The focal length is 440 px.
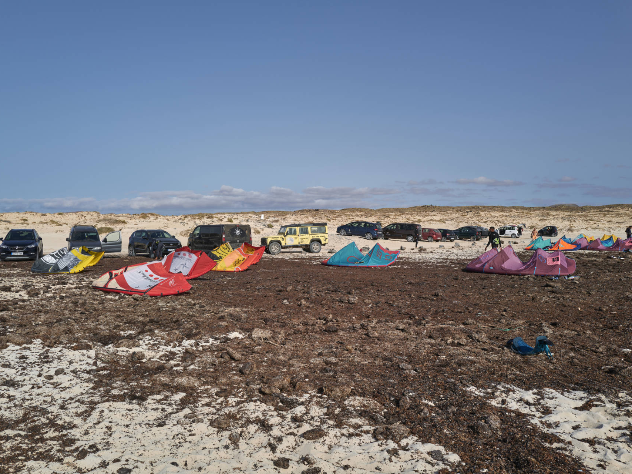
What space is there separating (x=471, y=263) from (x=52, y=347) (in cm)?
1568

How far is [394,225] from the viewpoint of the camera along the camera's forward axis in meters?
41.9

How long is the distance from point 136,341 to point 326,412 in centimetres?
385

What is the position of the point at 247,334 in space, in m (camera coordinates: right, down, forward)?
(-1.26, 1.79, 7.94)

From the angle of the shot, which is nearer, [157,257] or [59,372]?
[59,372]

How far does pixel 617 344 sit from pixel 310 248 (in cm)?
2099

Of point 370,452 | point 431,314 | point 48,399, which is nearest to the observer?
point 370,452

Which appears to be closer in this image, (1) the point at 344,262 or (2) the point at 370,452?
(2) the point at 370,452

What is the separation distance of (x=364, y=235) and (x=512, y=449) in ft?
125

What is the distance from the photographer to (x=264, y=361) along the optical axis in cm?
656

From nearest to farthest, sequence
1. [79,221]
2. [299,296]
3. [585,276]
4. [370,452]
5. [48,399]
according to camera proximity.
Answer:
[370,452] → [48,399] → [299,296] → [585,276] → [79,221]

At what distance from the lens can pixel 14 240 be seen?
2056 cm

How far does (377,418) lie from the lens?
4802mm

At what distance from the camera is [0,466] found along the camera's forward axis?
374 cm

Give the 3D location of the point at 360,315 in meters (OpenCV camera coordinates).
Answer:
(0.99, 1.75, 9.77)

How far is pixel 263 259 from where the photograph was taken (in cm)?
2395

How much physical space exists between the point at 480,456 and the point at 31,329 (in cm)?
763

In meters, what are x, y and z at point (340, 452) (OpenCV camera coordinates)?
(0.23, 2.03, 4.12)

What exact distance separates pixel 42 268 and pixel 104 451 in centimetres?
1433

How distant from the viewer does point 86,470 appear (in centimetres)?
374

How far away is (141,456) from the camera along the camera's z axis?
3986mm

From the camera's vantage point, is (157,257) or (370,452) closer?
(370,452)

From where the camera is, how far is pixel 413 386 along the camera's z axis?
564 centimetres
